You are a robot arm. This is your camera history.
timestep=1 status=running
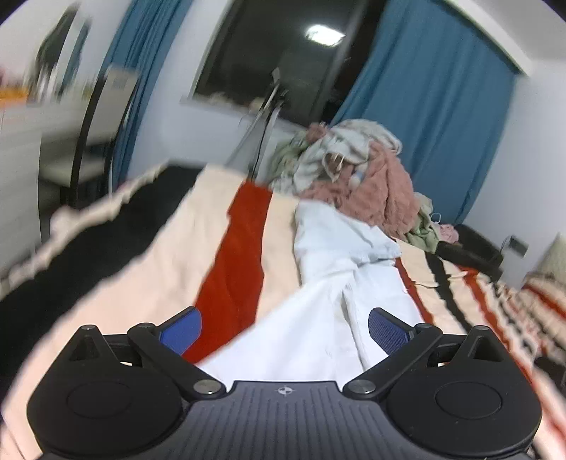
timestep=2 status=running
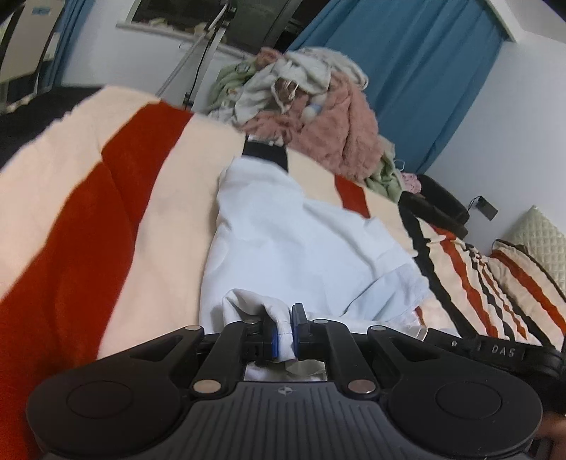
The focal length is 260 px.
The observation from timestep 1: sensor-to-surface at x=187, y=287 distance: 320 millimetres
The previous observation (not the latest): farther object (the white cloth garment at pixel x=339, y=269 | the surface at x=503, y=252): The surface at x=503, y=252
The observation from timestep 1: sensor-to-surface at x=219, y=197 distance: 591 millimetres
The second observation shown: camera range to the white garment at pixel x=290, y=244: 239 millimetres
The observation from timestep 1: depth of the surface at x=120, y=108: 1075 millimetres
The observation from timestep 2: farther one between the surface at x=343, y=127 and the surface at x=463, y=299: The surface at x=343, y=127
